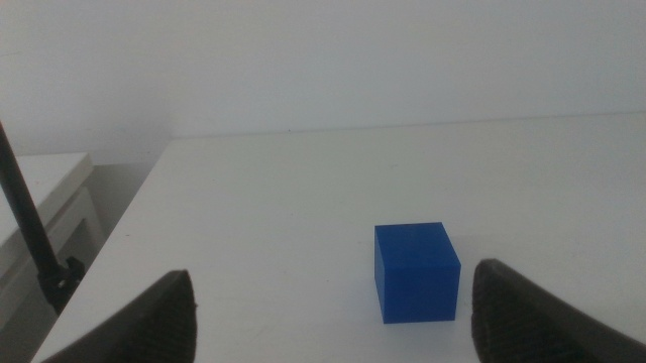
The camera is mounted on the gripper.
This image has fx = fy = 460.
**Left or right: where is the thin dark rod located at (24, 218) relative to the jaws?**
Looks like left.

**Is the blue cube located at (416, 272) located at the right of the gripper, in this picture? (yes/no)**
yes

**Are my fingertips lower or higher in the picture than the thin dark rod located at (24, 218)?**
In the picture, the fingertips appear lower than the thin dark rod located at (24, 218).

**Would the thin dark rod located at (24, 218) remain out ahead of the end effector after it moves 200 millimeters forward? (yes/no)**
yes

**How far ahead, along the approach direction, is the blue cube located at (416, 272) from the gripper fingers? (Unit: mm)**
154 millimeters from the fingertips.

